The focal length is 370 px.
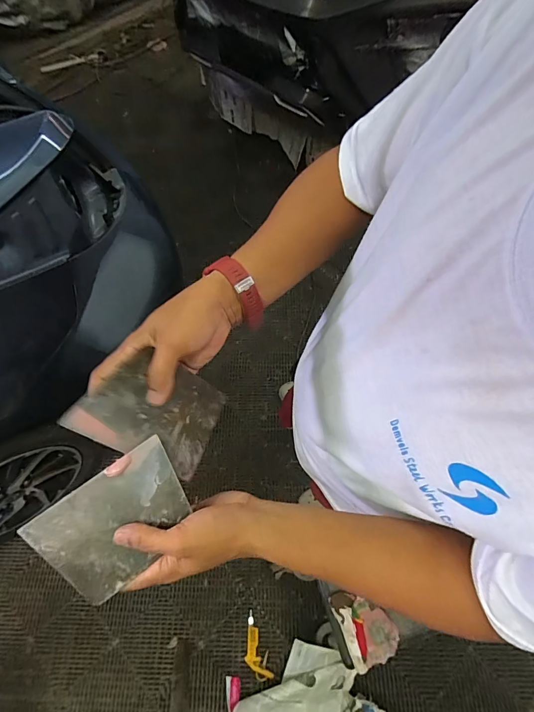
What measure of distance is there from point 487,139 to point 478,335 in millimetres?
124

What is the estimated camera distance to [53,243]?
0.815 meters

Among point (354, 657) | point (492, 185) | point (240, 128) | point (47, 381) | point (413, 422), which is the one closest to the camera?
point (492, 185)

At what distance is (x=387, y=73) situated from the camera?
1.513 m

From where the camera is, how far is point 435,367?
0.263 meters

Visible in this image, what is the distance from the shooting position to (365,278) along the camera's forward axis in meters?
0.352

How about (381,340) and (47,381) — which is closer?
(381,340)

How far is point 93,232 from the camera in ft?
2.929

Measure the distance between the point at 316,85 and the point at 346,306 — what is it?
1581 millimetres

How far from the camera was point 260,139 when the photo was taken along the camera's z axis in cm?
224.5

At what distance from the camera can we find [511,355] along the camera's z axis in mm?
210

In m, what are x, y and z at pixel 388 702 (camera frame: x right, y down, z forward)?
(0.369, 1.057, 1.135)

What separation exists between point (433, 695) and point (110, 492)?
137.9cm

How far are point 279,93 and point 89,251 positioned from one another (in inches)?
55.52

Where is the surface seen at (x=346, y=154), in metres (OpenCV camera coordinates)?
(0.084, -0.213, 0.392)

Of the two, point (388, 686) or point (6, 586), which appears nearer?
point (388, 686)

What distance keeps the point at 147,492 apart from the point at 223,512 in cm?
7.7

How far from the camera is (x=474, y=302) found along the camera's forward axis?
22.9cm

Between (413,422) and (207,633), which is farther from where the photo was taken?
(207,633)

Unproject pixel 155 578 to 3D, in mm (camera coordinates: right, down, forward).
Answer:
(-104, 207, 347)

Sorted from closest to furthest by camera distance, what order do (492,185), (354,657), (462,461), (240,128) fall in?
(492,185) → (462,461) → (354,657) → (240,128)

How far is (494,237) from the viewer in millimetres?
216

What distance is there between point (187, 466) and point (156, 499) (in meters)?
0.051
